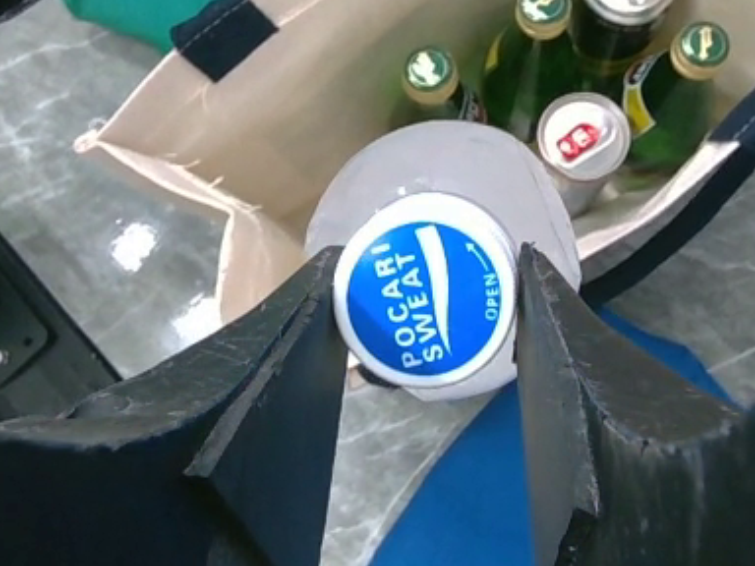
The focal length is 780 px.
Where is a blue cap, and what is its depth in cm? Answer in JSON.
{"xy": [425, 272], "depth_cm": 12.2}
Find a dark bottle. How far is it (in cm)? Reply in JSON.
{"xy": [529, 69], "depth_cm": 45.4}
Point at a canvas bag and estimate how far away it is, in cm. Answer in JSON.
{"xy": [276, 85], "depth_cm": 38.3}
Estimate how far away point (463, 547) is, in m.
0.48
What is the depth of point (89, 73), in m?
0.60
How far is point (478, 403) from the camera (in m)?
0.53
